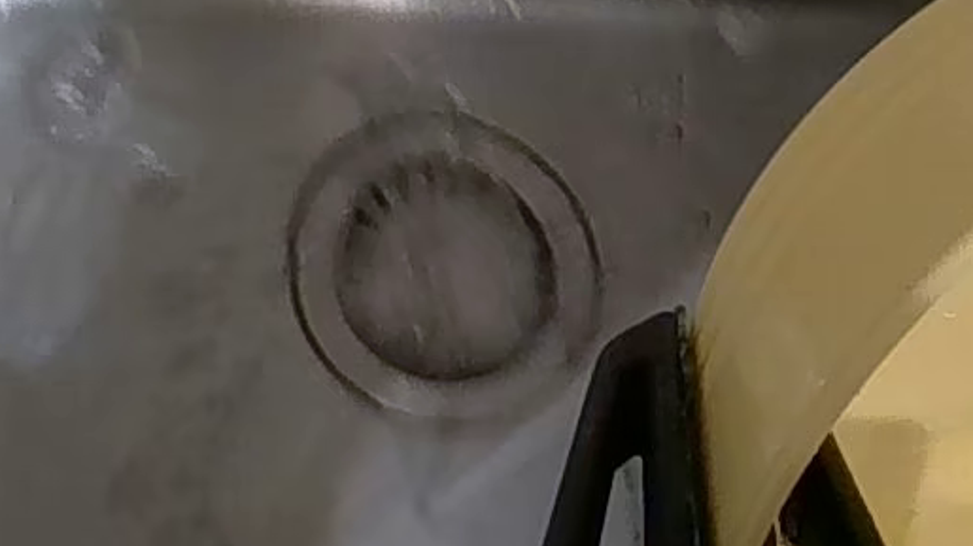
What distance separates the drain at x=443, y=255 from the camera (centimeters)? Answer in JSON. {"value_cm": 45.5}
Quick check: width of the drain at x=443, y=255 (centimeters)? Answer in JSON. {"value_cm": 11.6}
